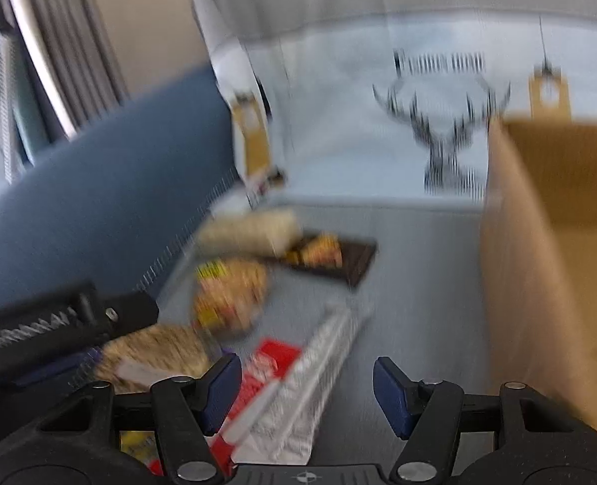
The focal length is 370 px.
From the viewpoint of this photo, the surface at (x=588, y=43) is 33.6 cm away.
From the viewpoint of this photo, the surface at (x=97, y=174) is 29.9 cm away.
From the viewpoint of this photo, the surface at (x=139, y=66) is 80.8 cm away.
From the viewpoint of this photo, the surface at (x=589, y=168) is 22.5 cm away.
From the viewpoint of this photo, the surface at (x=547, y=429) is 6.4 cm away.
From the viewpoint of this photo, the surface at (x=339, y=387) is 24.2 cm away.
